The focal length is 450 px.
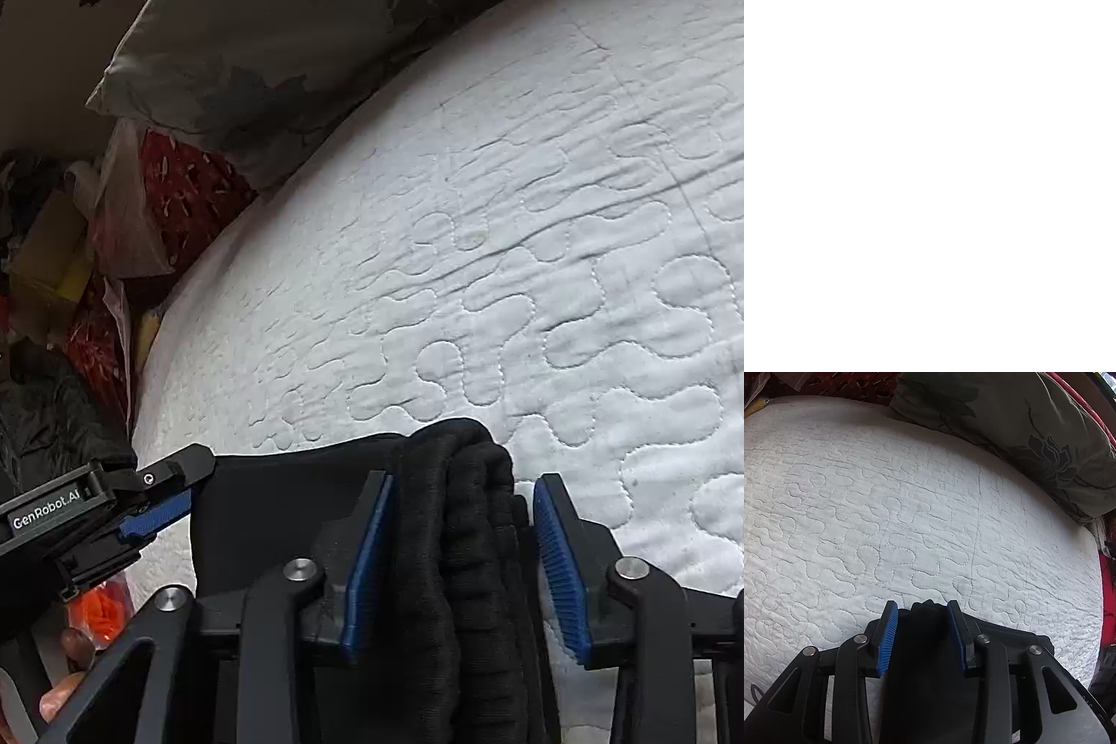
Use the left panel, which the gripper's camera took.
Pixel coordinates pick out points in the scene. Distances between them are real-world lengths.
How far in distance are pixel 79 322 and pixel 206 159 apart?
0.66 meters

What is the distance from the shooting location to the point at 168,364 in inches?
23.05

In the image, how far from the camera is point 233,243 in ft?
1.69

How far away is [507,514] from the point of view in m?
0.12

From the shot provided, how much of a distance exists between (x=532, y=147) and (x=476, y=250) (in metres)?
0.05

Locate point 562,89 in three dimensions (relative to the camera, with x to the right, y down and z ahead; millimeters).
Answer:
(81, -132, 163)

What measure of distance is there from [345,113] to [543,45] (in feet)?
0.81

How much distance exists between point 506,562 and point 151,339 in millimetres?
839

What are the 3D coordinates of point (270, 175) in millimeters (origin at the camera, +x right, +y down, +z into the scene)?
(-122, -217, 462)

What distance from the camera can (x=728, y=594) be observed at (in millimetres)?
73

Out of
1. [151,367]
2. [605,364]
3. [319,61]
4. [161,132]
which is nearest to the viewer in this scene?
[605,364]

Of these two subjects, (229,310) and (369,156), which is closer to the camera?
(369,156)

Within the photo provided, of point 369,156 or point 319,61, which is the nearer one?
point 369,156

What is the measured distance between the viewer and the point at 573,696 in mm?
95

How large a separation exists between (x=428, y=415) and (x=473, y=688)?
10.1cm

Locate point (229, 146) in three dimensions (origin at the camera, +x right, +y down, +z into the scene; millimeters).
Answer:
(-175, -252, 448)

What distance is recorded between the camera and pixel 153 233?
689 millimetres

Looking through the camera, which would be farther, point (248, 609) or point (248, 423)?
point (248, 423)

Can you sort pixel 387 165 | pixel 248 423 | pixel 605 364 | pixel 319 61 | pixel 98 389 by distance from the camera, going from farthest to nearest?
1. pixel 98 389
2. pixel 319 61
3. pixel 248 423
4. pixel 387 165
5. pixel 605 364

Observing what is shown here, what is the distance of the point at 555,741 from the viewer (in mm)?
88

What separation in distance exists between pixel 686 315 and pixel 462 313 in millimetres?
86

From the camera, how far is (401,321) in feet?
0.64

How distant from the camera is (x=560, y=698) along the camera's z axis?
0.10m
